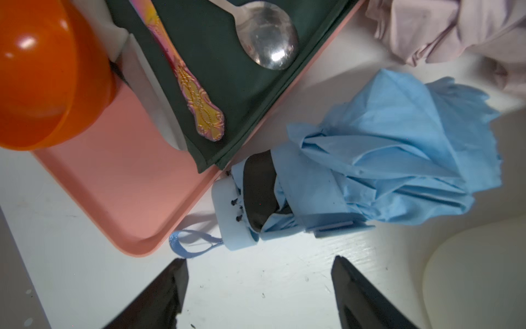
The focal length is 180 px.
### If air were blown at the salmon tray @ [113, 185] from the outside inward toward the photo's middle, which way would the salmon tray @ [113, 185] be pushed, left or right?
right

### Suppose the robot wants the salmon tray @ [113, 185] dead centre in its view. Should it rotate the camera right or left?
left

